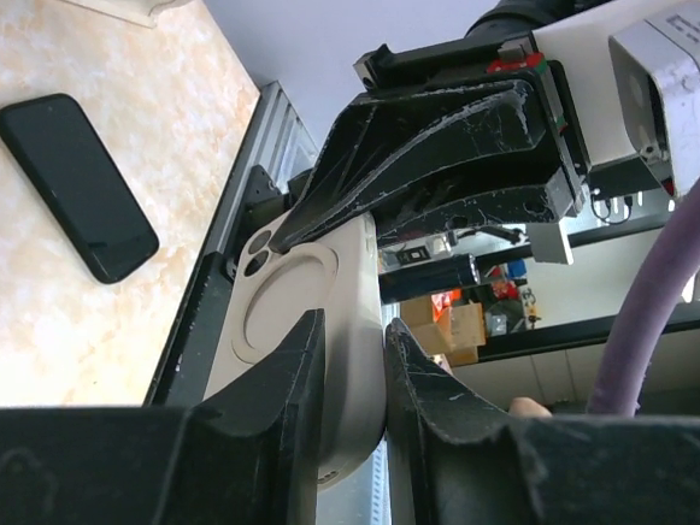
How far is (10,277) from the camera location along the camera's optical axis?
319mm

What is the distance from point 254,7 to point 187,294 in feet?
1.544

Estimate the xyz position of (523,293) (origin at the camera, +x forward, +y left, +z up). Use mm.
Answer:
(5591, -2064, -366)

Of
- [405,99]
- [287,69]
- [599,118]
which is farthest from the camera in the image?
[287,69]

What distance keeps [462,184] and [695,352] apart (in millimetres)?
4712

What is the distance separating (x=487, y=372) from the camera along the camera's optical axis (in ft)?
14.680

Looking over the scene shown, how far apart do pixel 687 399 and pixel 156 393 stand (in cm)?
500.9

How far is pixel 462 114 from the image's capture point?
167 millimetres

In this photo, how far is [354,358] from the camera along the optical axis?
105 millimetres

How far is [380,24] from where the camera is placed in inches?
28.19

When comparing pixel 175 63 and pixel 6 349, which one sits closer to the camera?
pixel 6 349

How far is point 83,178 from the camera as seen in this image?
38.1 cm

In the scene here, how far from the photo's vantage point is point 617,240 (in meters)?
4.899

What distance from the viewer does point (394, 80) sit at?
21.5cm

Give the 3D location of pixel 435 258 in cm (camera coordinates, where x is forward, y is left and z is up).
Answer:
(104.9, -19.0, 0.9)

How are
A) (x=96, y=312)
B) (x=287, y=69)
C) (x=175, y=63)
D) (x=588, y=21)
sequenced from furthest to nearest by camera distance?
(x=287, y=69) → (x=175, y=63) → (x=96, y=312) → (x=588, y=21)

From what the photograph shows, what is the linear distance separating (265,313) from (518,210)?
0.109m

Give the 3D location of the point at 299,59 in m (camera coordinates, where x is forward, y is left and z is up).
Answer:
(0.769, 0.083, 0.331)

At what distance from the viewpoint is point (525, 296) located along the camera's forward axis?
17.661ft

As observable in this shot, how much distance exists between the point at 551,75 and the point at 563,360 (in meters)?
4.614

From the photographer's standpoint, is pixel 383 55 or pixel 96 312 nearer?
pixel 383 55

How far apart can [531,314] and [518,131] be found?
17.520ft

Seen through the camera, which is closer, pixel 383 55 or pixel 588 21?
pixel 588 21
